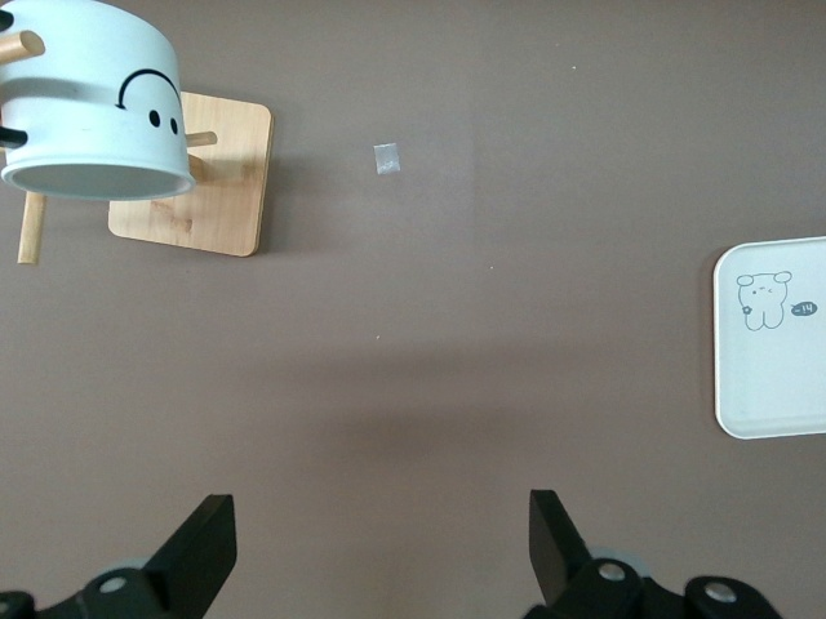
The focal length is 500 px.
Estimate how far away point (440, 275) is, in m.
0.546
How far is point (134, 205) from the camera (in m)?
0.532
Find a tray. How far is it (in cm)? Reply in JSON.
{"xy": [769, 284], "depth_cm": 54.1}
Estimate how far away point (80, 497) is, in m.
0.582
